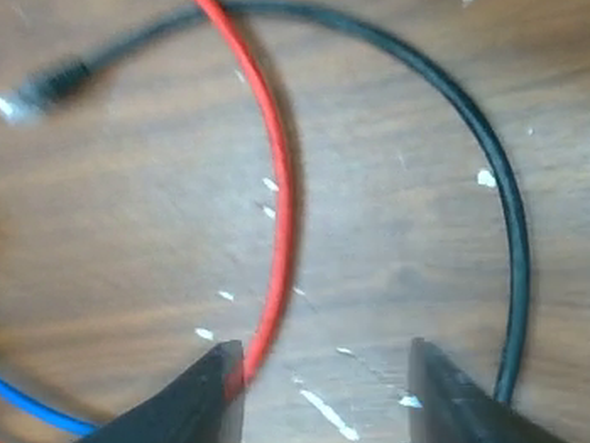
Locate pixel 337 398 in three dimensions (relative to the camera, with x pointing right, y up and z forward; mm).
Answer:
(16, -68, 250)

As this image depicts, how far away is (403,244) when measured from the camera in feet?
0.786

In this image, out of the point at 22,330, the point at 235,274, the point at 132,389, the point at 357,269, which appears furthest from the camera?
the point at 22,330

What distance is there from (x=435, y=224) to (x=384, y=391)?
6.5 cm

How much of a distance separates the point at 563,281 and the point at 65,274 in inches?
8.40

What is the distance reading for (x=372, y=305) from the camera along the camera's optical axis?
244 mm

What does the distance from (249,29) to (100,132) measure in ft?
0.268

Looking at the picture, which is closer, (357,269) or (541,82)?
(541,82)

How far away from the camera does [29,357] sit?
0.315 meters

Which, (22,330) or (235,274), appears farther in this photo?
(22,330)

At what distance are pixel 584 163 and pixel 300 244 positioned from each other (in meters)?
0.105

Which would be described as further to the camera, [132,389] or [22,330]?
[22,330]

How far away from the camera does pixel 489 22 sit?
0.227 metres

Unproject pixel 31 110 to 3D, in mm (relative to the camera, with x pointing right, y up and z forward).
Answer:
(-117, 49, 307)

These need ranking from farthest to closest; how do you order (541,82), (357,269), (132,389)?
(132,389) > (357,269) > (541,82)

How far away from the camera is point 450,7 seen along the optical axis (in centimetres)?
23.3

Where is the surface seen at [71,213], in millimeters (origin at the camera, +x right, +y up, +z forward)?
(-100, 3, 304)

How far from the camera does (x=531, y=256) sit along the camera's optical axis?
0.221 meters

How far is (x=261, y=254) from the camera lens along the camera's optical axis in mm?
264

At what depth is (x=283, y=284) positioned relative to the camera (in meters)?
0.257

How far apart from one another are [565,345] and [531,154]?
0.065m

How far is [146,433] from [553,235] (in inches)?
6.58

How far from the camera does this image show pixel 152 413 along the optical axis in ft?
0.328
